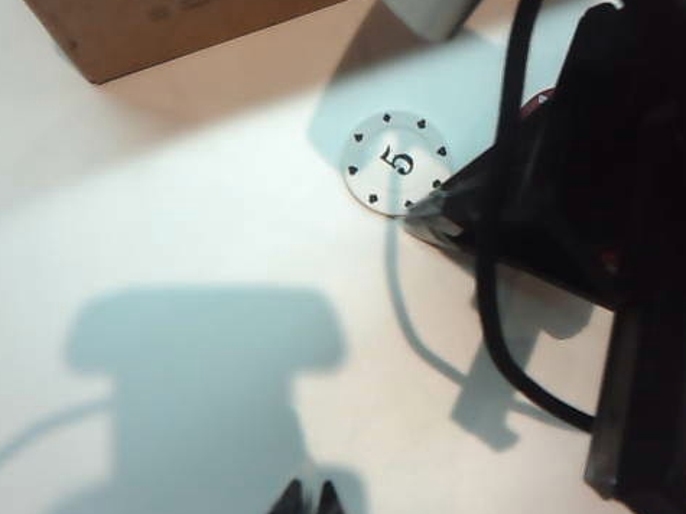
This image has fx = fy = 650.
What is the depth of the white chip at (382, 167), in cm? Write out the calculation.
Real size ≈ 3.8 cm
Edge pixels: (351, 192), (435, 128)
Size in pixels = √((435 - 351)² + (192 - 128)²) = 106 px
Distance from the camera = focal length × real size / size in pixels = 650 × 3.8 / 106 = 23.3 cm
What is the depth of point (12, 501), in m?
0.205
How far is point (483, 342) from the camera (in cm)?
22.1
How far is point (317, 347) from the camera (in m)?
0.218
